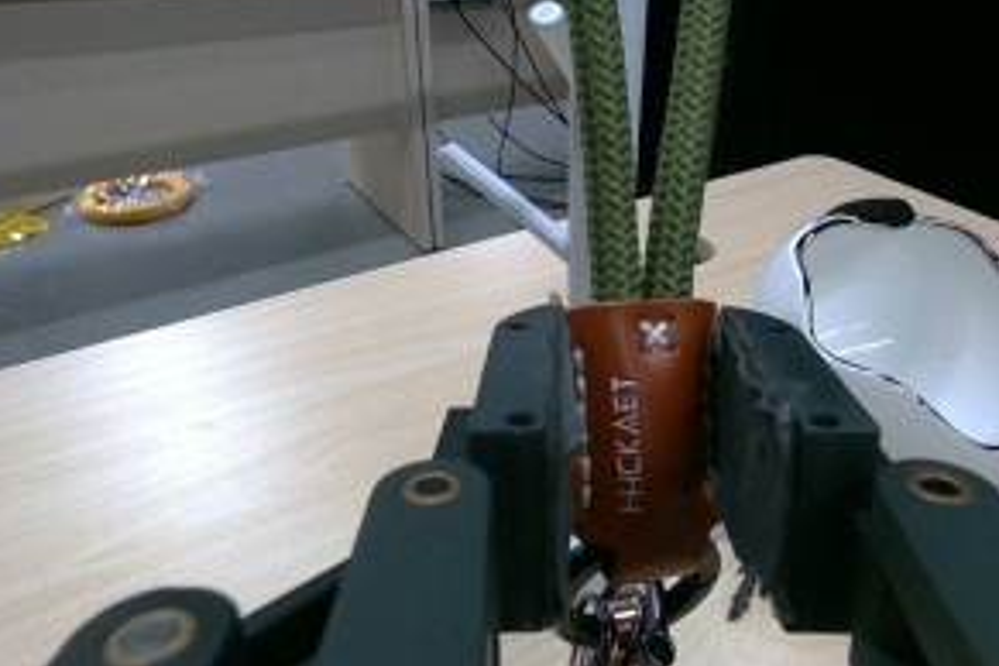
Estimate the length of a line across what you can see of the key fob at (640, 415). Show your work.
True size: about 3.6 cm
Opposite edges: (640, 303), (640, 578)
Size in pixels = 578 - 303 = 275 px
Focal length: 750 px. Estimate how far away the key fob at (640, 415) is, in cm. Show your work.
Depth = focal length * true size / size in pixels = 750 * 3.6 / 275 = 9.8 cm
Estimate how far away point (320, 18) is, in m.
1.482
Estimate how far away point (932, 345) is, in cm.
36.0
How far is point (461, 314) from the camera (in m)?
0.461
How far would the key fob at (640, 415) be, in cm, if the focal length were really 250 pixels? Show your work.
Depth = focal length * true size / size in pixels = 250 * 3.6 / 275 = 3.3 cm
